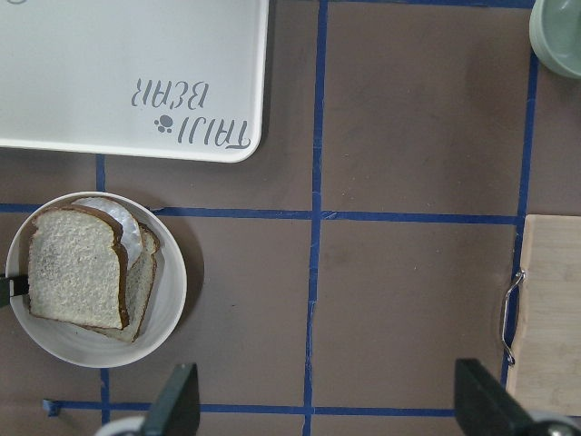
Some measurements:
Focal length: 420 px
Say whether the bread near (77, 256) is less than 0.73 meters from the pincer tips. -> Yes
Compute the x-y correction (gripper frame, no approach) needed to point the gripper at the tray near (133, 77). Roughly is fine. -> Left: 0.19 meters, then up: 0.18 meters
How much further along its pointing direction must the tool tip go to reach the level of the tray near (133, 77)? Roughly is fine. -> 0.32 meters
